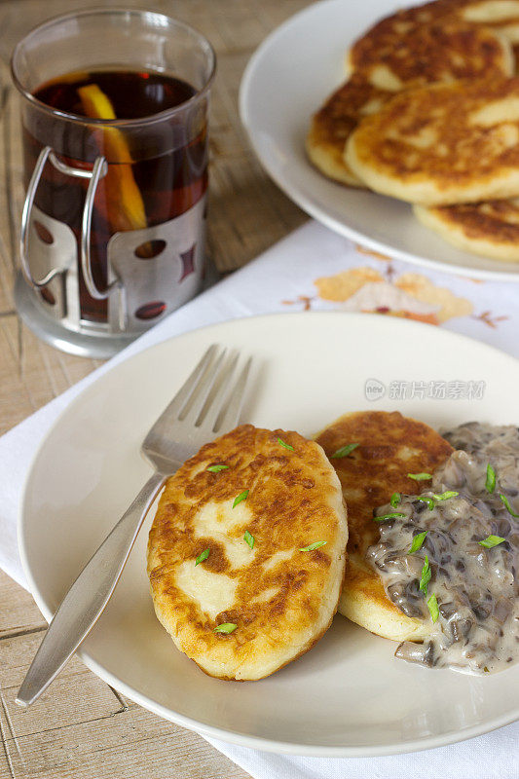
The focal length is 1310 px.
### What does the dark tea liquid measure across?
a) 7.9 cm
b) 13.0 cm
a

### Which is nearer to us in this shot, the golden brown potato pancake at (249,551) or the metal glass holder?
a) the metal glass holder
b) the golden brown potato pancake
b

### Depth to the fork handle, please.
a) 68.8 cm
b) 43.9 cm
b

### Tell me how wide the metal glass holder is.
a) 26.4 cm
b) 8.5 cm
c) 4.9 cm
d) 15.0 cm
b

